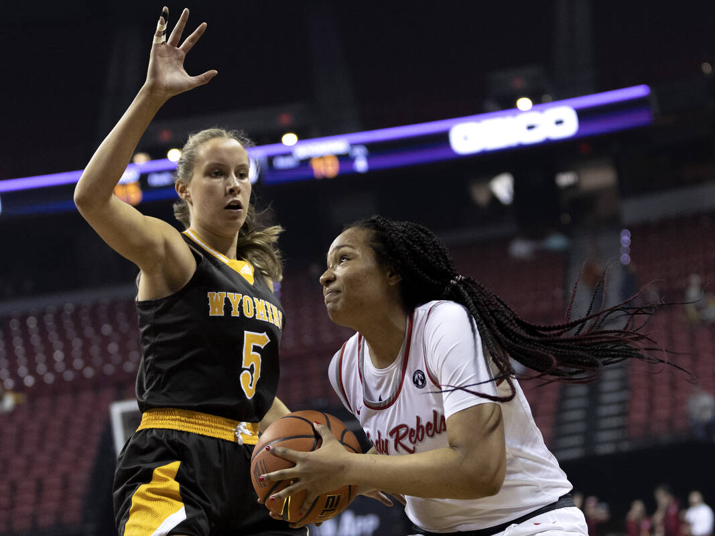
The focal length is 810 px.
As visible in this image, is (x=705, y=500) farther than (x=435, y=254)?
Yes

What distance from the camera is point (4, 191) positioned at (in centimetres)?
1469

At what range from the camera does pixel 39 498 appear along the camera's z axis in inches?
438

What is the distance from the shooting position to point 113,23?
717 inches

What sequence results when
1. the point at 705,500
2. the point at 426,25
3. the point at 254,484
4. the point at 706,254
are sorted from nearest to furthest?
the point at 254,484, the point at 705,500, the point at 706,254, the point at 426,25

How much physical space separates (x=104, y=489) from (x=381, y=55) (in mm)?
12398

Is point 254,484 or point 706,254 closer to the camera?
point 254,484

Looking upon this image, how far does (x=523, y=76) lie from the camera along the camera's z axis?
16.4 metres

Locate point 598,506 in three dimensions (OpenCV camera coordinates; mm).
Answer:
(2584, 2566, 8709)

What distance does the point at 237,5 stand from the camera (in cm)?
1838

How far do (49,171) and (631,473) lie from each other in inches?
463

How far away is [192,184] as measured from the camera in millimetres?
2915

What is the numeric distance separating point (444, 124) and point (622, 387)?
19.6 feet

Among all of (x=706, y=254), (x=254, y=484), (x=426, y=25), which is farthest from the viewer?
(x=426, y=25)

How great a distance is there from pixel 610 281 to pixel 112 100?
36.6 ft

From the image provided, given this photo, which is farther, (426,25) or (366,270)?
(426,25)

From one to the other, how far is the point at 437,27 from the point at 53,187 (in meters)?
9.53

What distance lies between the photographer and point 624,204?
17.0 meters

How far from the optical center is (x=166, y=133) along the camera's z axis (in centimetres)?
1638

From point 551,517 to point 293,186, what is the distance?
1431 cm

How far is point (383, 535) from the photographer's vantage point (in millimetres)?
7874

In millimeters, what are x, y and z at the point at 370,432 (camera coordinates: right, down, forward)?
(44, 547, 2688)

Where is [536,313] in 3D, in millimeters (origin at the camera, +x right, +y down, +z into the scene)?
(3163, 812, 14325)
